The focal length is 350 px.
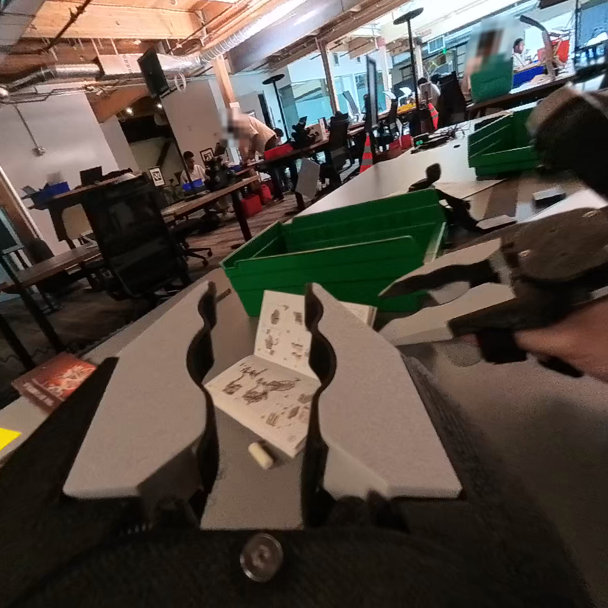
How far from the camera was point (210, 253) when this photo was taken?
13.343 feet

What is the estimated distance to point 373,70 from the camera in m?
1.75

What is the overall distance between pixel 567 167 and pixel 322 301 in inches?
6.33

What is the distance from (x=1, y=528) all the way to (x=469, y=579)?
7.2 cm

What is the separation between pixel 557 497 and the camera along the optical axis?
8.72 inches

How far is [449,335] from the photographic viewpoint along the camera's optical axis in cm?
24.8

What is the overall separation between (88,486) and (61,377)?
55.9 cm

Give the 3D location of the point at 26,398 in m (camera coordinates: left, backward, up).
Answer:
(0.453, -0.504, -0.156)

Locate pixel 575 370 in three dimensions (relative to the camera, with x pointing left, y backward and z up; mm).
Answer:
(-187, -265, -49)

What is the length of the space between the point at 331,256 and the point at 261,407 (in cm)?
20.8

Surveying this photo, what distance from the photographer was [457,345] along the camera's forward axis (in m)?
0.27

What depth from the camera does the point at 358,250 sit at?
42.8 cm

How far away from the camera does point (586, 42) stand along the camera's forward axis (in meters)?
4.55

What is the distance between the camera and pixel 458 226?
0.65 m

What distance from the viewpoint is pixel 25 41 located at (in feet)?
14.07

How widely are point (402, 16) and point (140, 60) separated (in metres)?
3.74

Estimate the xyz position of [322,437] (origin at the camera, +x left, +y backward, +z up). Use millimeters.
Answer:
(-3, -72, -29)
